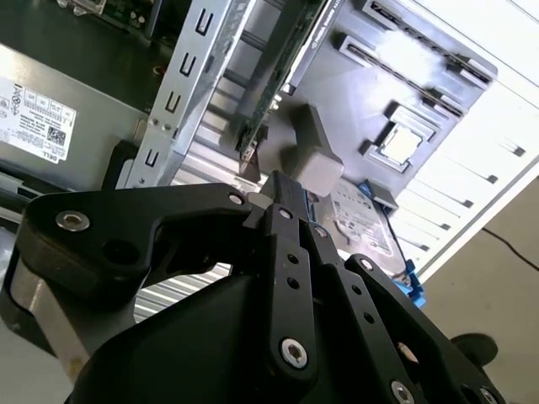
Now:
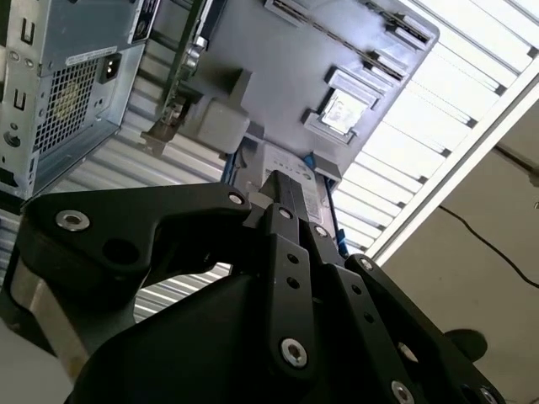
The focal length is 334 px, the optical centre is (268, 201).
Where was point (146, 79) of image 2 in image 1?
[213, 112]
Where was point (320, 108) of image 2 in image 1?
[379, 141]
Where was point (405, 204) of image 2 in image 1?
[450, 227]
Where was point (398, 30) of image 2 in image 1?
[463, 72]
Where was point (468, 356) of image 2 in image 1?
[477, 359]
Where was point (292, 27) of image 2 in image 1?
[361, 68]
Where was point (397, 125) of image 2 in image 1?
[450, 155]
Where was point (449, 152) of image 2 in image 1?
[495, 179]
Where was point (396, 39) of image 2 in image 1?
[456, 78]
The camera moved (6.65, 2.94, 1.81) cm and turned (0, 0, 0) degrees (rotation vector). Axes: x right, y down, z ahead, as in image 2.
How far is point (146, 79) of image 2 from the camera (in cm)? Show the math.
Same point in image 1: (213, 112)
Lens distortion: small
Corrected for the turn = (213, 112) rotated by (0, 0, 0) degrees = (213, 112)
Shift in x = 213 - 146 = 67 px
Pixels from centre = 213 - 268 = -55 px
Depth = (focal length · move right - pixels from centre · move ahead) / shift = (334 · 6.65 - (-55) · 1.81) / 67 = (2221.1 - (-99.55)) / 67 = 2320.65 / 67 = 34.6 cm
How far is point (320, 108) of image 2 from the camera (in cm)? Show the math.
Same point in image 1: (379, 141)
Lens distortion: small
Corrected for the turn = (379, 141) rotated by (0, 0, 0) degrees = (379, 141)
Shift in x = 379 - 320 = 59 px
Pixels from centre = 379 - 268 = 111 px
Depth = (focal length · move right - pixels from centre · move ahead) / shift = (334 · 6.65 - 111 · 1.81) / 59 = (2221.1 - 200.91) / 59 = 2020.19 / 59 = 34.2 cm
